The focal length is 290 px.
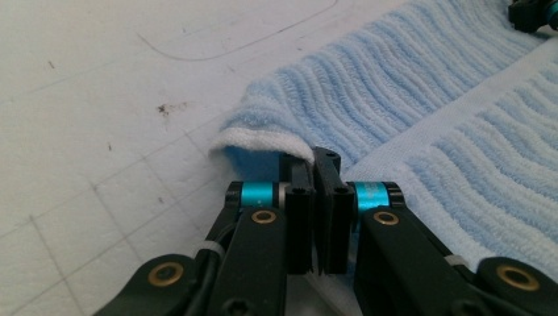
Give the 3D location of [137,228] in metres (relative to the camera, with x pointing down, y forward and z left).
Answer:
(0.025, 0.100, 0.050)

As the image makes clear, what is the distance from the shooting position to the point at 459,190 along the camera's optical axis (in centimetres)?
11.2

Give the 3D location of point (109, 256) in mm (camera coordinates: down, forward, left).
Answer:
(32, 94, 56)

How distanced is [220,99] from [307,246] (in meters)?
0.087

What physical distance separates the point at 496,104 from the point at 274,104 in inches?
5.25

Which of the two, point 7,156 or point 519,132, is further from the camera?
point 519,132

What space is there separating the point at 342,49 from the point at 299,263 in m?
0.123

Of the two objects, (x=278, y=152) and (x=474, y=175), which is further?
(x=474, y=175)

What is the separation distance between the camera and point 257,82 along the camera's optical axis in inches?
5.58

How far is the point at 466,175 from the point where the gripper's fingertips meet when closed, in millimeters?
69

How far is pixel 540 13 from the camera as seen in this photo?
0.199m

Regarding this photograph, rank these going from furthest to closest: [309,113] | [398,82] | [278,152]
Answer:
[398,82] > [309,113] > [278,152]

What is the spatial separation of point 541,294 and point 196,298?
0.204ft

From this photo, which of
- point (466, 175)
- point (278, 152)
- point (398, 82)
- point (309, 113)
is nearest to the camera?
point (278, 152)

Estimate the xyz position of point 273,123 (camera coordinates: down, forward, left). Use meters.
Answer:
(-0.012, 0.101, 0.002)

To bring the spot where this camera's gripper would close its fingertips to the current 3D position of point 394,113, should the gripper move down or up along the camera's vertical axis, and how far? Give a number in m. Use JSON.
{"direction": "up", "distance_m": 0.031}

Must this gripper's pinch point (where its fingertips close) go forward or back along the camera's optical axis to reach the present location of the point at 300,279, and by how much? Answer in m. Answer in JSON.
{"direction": "back", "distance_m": 0.024}

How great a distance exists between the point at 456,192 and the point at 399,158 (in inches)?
0.97

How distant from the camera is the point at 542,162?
0.131 meters

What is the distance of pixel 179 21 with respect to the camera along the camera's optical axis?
164mm

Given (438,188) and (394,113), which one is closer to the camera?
(438,188)

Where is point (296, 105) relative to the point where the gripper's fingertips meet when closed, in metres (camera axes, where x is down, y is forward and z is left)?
(-0.033, 0.025, 0.001)

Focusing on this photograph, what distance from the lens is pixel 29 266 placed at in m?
0.088

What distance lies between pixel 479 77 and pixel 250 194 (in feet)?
0.562

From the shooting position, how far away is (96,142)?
11.5cm

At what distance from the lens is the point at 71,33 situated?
14.5 cm

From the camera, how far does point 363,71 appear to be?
157mm
